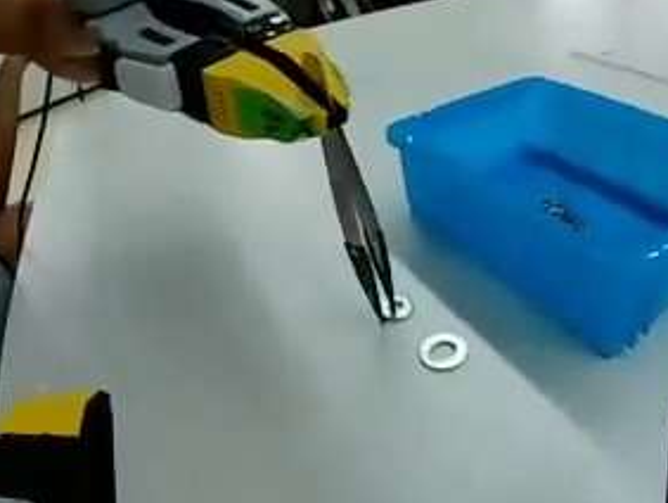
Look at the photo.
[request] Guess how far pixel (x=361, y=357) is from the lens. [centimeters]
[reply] ~20.9 centimeters
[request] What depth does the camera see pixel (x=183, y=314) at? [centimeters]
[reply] ~25.3 centimeters
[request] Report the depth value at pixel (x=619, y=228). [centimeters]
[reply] ~23.1 centimeters
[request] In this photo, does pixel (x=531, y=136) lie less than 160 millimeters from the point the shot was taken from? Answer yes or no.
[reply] No
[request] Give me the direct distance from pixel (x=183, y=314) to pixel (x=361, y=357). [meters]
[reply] ~0.101 meters
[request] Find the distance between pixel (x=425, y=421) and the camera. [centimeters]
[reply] ~17.7 centimeters
